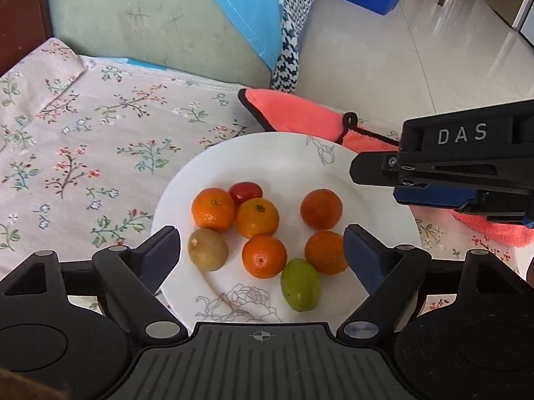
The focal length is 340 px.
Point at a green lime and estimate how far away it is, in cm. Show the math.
Pixel: (300, 284)
Endpoints: (280, 285), (320, 285)
Apparent size = 320 - 280 = 40 px
Physical size ~ 2.5 cm
Depth = focal length * physical size / apparent size = 340 * 2.5 / 40 = 21.2 cm
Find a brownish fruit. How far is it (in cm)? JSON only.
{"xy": [207, 249], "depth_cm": 21.2}
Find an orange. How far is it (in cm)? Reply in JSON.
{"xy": [325, 252], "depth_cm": 21.9}
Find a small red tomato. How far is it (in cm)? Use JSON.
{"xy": [246, 189], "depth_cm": 25.4}
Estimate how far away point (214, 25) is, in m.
0.358
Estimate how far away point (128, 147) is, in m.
0.302
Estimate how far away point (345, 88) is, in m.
1.014
